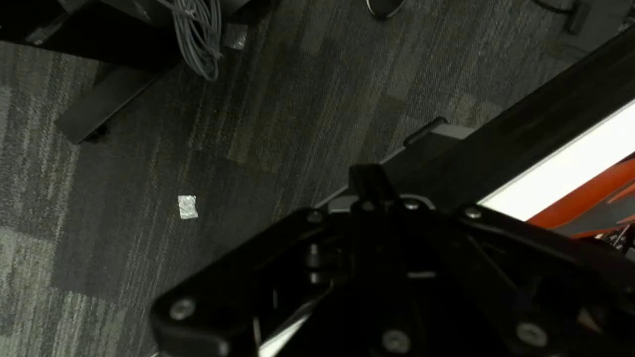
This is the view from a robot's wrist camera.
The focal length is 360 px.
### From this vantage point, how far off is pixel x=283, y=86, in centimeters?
Roughly 92.0 centimeters.

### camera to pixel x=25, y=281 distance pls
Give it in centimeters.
95.9 centimeters or so.

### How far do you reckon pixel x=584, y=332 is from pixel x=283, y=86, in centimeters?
It's about 89.7 centimeters.

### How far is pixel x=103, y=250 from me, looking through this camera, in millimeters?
The camera is 953 millimeters from pixel x=103, y=250.

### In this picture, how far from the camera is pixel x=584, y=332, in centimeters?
I'd say 7.6 centimeters.

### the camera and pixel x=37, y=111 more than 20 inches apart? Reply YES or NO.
YES

